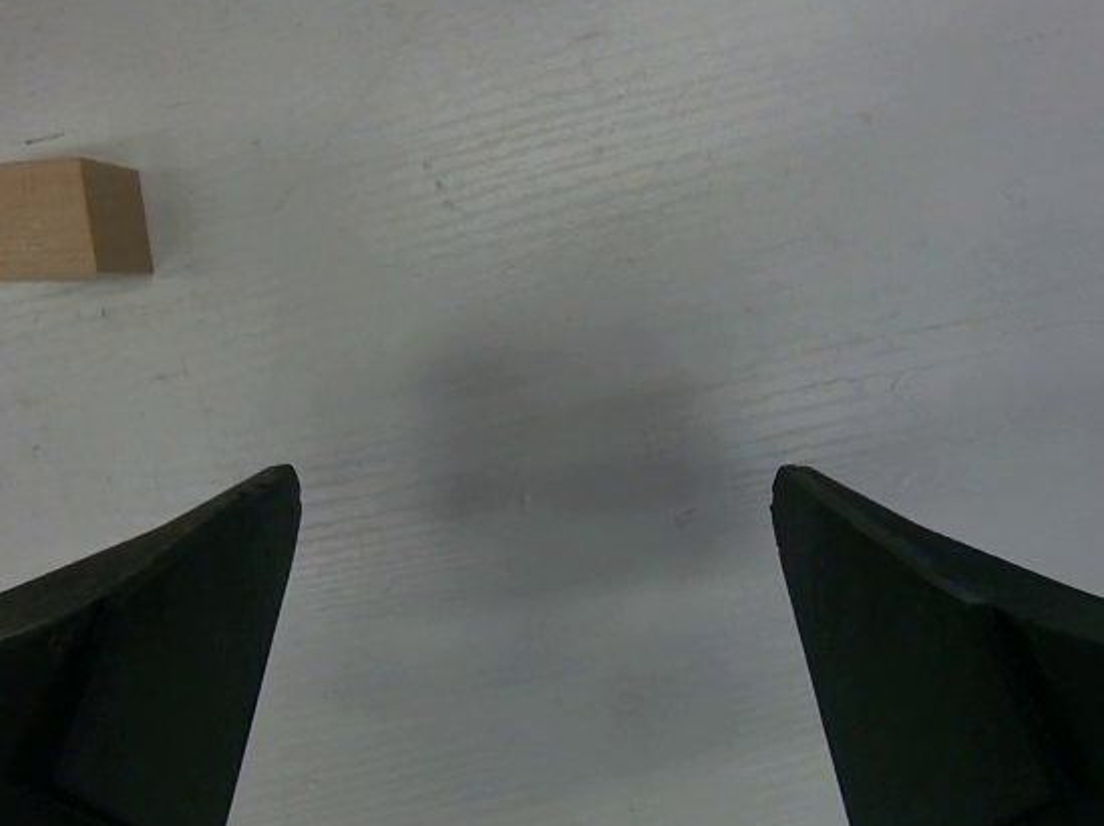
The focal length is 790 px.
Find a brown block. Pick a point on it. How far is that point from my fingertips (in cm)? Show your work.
Where the fingertips would meet: at (539, 471), depth ~ 14.9 cm
Brown block: at (55, 218), depth ~ 16.5 cm
Forward = object depth - fingertip depth = 16.5 - 14.9 = 1.6 cm
Right of the fingertips ~ -10.2 cm
Down from the fingertips ~ -5.1 cm
Distance = sqrt(forward**2 + right**2 + down**2) = sqrt(1.6**2 + (-10.2)**2 + (-5.1)**2) = 11.5 cm
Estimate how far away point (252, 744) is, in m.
0.205
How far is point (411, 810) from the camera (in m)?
0.206
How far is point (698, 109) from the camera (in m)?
0.180
